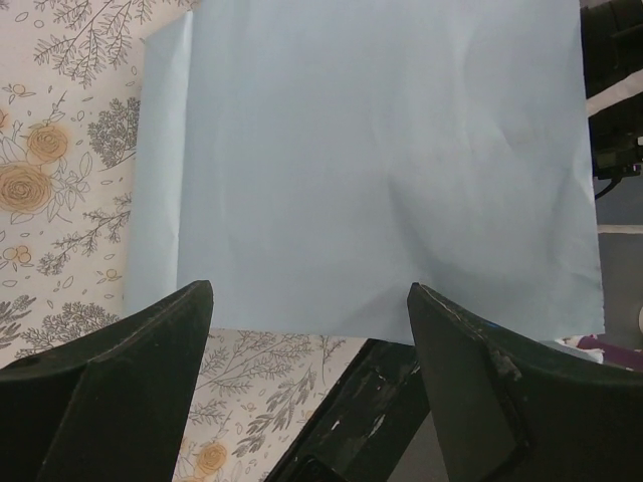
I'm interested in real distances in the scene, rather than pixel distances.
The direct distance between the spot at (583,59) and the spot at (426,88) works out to 5.8 centimetres.
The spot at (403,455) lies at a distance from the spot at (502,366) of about 45.2 centimetres.
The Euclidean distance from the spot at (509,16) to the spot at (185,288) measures 15.6 centimetres.
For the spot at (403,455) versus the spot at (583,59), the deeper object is the spot at (403,455).
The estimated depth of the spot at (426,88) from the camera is 15.5 centimetres.
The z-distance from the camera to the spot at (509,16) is 14.8 centimetres.
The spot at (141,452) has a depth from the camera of 9.0 centimetres.
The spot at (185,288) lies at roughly 13.1 centimetres from the camera.
